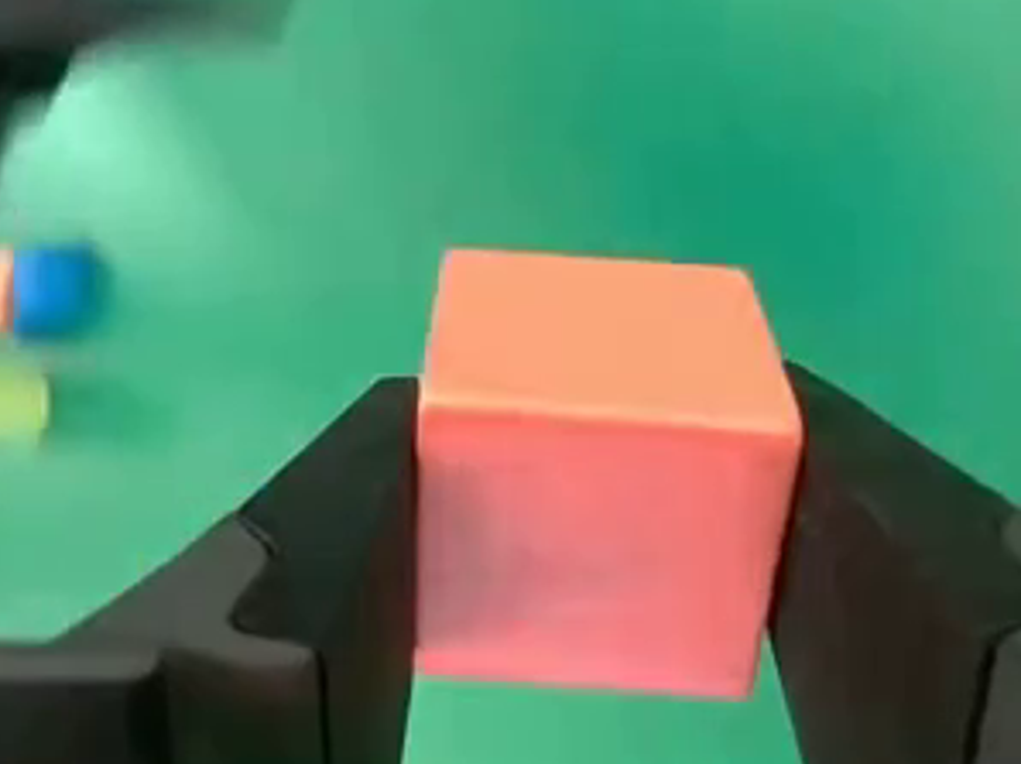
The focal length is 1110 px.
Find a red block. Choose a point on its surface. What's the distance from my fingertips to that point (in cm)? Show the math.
Where the fingertips would meet: at (561, 420), depth ≈ 10.9 cm
Red block: at (608, 474), depth ≈ 8.6 cm
Ahead = object depth − fingertip depth = 8.6 − 10.9 = -2.3 cm
Right of the fingertips ≈ 0.1 cm
Down from the fingertips ≈ 0.0 cm
Straight-line distance = √(ahead² + right² + down²) = √((-2.3)² + 0.1² + 0.0²) = 2.3 cm
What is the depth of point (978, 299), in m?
0.203
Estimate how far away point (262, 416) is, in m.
0.343
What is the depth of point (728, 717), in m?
0.219
